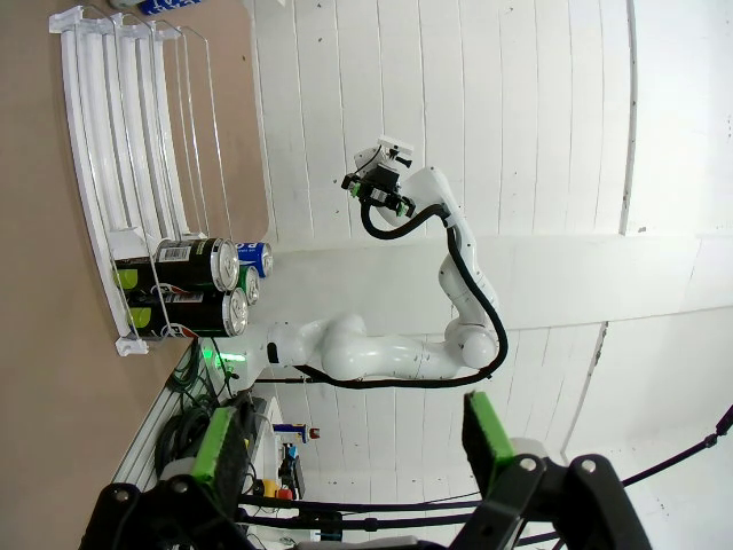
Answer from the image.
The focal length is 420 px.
For the rack at (127, 173) versus the surface at (576, 83), the deeper object is the surface at (576, 83).
Subtracting the depth of the surface at (226, 154) from that of the surface at (683, 331) gives 160cm.
Behind the surface at (320, 177), at a greater camera distance, sits the surface at (596, 433), by 83cm.
The camera sees the surface at (515, 248) at a depth of 207cm.
